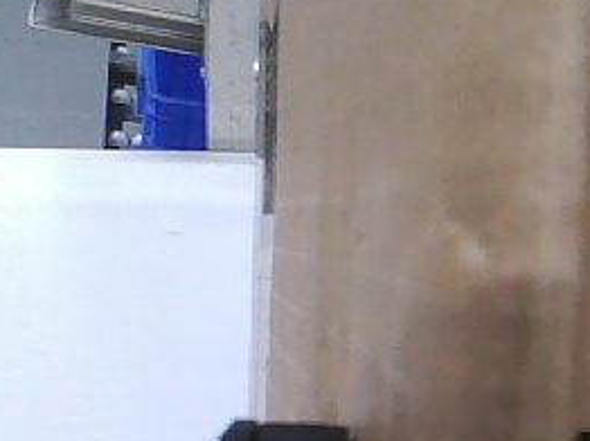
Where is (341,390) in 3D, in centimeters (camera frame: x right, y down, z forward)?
(0.5, 1.8, 11.8)

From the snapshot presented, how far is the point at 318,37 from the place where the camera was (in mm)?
158

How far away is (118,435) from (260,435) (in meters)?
0.56

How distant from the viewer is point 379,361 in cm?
9.9

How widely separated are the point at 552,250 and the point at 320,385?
2.69 inches

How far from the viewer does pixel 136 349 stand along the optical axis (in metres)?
0.72

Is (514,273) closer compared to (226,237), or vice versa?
(514,273)

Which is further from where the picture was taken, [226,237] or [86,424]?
[226,237]

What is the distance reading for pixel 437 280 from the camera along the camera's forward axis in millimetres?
80

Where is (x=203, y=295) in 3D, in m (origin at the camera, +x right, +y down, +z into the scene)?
(-0.063, 0.053, 0.783)

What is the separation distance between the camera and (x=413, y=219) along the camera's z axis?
8.9 centimetres

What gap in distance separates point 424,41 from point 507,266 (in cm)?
2.6

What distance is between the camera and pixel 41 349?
2.347 ft

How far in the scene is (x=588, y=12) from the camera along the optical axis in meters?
0.07

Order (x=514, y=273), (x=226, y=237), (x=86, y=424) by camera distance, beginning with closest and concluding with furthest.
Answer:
(x=514, y=273)
(x=86, y=424)
(x=226, y=237)

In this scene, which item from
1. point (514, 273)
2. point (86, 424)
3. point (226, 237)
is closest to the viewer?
point (514, 273)

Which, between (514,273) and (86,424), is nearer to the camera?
(514,273)

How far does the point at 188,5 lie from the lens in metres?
0.92

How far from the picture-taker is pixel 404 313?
0.292ft

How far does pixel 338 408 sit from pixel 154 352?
0.61 metres

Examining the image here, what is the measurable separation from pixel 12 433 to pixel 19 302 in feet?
0.41

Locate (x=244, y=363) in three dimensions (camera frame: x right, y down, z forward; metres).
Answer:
(-0.033, 0.092, 0.717)
